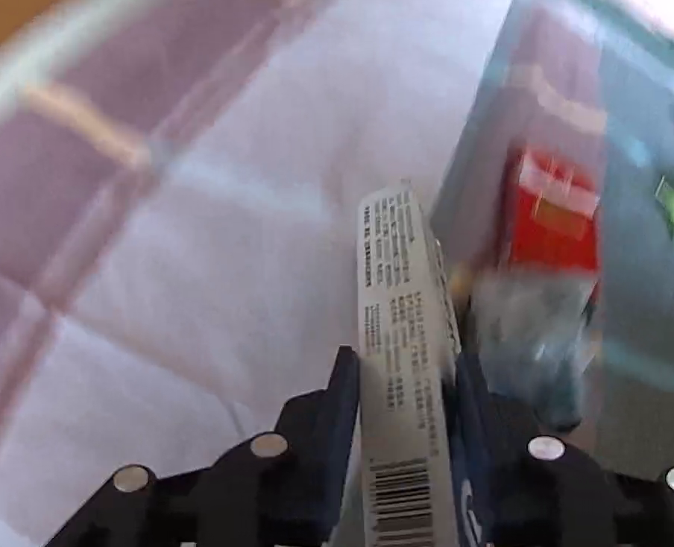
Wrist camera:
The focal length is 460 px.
### How far does the camera sit from the spot at pixel (102,228)?
[a] 8.0 inches
[b] 11.9 inches
a

### the depth at the spot at pixel (533,457)?
[a] 2.8 inches
[b] 4.9 inches
a

### Who is nearer to the camera, the spot at pixel (266,422) or the spot at pixel (326,507)?
[a] the spot at pixel (326,507)
[b] the spot at pixel (266,422)
a

### What distance separates the spot at pixel (355,88) from the spot at pixel (533,457)?
[a] 19.7 inches
[b] 5.4 inches
[c] 10.3 inches
c

### Range to the spot at pixel (387,153)?
[a] 6.5 inches
[b] 10.2 inches
[c] 4.2 inches
b

